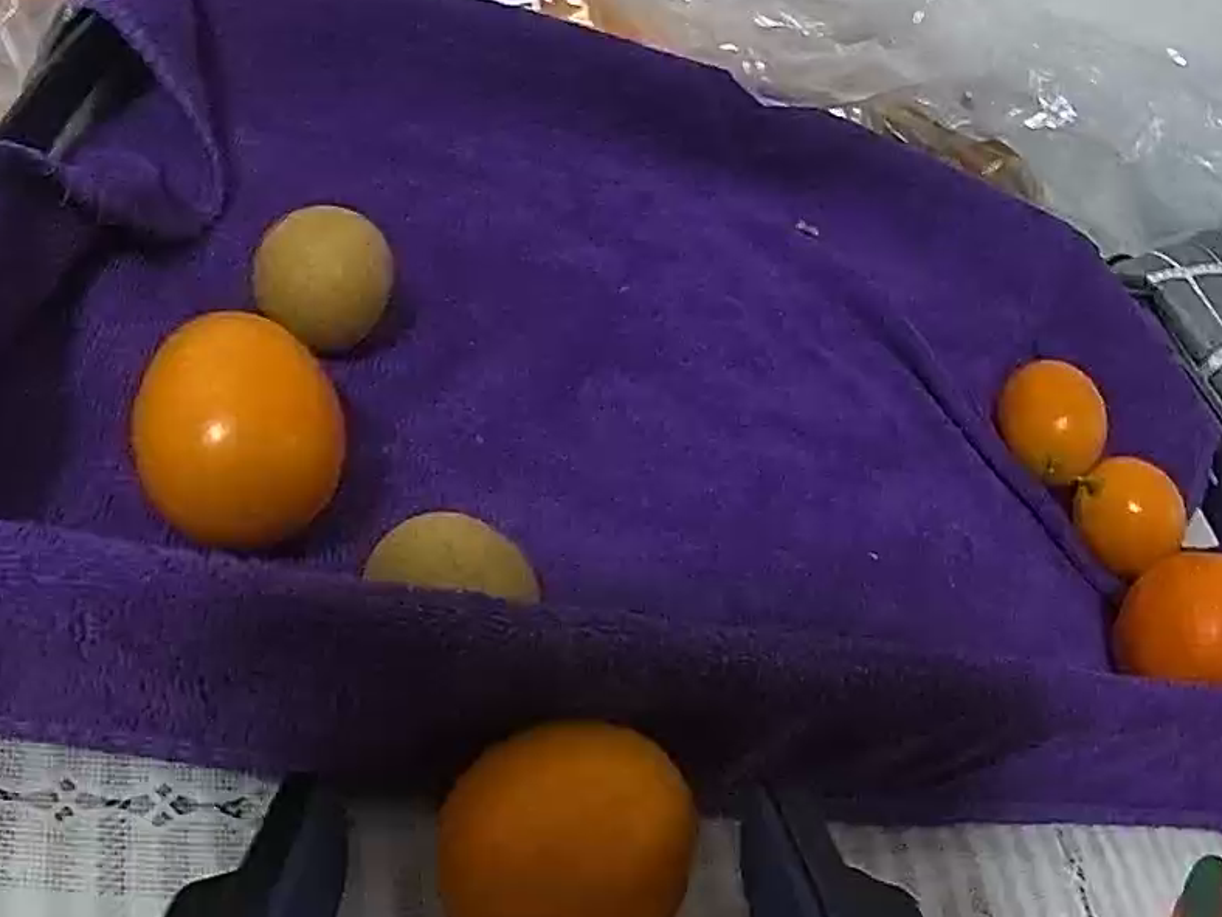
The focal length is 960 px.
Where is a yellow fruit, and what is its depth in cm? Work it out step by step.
Position in the image: (436, 551)
Endpoints: (380, 541), (527, 562)
Size in pixels = sqrt((527 - 380)^2 + (562 - 541)^2) = 148 px
Real size ≈ 2.1 cm
Distance from the camera = focal length * real size / size in pixels = 960 * 2.1 / 148 = 13.6 cm
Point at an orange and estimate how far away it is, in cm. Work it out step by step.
Position in the image: (574, 824)
Endpoints: (438, 855), (692, 855)
Size in pixels = 692 - 438 = 254 px
Real size ≈ 3.1 cm
Distance from the camera = focal length * real size / size in pixels = 960 * 3.1 / 254 = 11.7 cm
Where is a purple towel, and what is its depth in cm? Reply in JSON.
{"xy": [703, 342], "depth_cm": 21.8}
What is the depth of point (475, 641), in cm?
11.0
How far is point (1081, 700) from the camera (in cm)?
14.0
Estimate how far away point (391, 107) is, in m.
0.23
